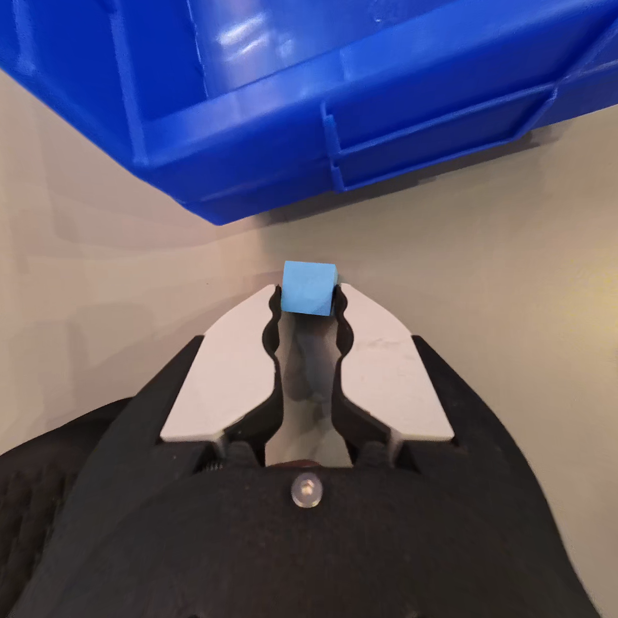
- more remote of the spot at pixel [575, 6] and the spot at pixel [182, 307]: the spot at pixel [182, 307]
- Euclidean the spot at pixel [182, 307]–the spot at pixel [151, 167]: 9.7 cm
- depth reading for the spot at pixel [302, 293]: 12.5 cm
